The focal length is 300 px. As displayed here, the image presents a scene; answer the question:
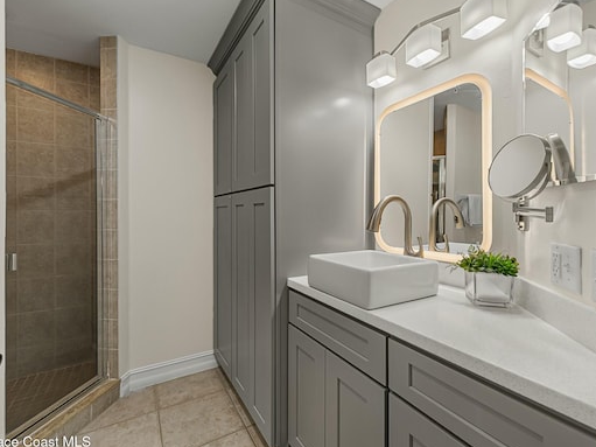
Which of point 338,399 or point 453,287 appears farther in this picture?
point 453,287

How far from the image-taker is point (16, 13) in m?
1.82

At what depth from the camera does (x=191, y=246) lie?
2389 mm

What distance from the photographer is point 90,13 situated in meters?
1.82

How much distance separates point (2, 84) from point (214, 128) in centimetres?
132

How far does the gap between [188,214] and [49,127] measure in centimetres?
99

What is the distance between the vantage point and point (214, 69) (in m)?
2.34

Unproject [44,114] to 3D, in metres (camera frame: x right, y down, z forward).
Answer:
(-1.55, -0.67, 1.85)

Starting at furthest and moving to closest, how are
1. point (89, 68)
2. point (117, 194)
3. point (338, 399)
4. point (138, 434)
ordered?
point (89, 68), point (117, 194), point (138, 434), point (338, 399)

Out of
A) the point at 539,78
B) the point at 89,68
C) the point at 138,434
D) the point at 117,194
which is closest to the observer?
the point at 539,78

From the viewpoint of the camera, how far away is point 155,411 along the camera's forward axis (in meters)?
1.93

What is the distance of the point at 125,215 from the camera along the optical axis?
2.13 meters

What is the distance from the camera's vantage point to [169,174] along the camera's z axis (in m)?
2.29

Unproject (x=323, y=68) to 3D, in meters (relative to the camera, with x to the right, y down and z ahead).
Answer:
(0.14, -0.82, 1.55)

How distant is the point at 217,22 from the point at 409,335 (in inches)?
82.1

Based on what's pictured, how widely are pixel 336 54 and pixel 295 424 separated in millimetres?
1861

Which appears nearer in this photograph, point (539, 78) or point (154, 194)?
point (539, 78)

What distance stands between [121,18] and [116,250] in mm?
1491

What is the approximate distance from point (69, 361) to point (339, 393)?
194cm

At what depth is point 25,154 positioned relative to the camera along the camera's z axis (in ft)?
5.90

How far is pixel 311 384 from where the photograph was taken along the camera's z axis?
50.0 inches

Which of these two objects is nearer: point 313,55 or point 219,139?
point 313,55

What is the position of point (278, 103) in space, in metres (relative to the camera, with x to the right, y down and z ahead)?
(-0.09, -0.58, 1.43)
